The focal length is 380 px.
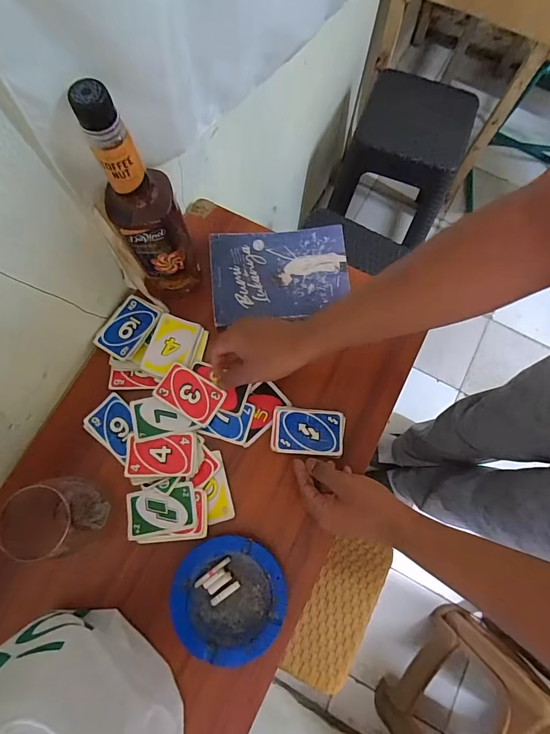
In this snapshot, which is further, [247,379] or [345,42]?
[345,42]

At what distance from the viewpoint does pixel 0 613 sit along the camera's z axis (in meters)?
0.432

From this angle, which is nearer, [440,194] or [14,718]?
[14,718]

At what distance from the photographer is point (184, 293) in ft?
1.782

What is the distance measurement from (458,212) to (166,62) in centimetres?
136.7

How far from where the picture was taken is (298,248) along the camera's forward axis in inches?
21.74

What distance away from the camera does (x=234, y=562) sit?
18.19 inches

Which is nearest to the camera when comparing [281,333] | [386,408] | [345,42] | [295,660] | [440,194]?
[281,333]

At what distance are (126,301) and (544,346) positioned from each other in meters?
1.266

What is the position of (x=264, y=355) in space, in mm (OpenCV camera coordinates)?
(-12, -12, 423)

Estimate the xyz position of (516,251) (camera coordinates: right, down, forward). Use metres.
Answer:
(0.195, -0.094, 0.309)

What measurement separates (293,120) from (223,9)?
3.398 ft

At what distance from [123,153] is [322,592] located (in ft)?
2.391

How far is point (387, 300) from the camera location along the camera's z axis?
1.202ft

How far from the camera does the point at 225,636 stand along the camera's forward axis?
0.444 meters

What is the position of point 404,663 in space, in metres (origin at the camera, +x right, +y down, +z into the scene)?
(0.363, 0.830, 1.073)

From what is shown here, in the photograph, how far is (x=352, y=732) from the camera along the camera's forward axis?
39.27 inches

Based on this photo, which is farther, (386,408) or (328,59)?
(328,59)

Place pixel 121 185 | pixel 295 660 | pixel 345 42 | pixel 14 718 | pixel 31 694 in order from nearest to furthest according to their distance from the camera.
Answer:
pixel 14 718, pixel 31 694, pixel 121 185, pixel 295 660, pixel 345 42

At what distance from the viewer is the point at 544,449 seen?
23.92 inches

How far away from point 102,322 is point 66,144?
239 millimetres

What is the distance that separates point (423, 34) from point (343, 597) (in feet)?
6.468

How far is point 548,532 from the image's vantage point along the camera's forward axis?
21.53 inches
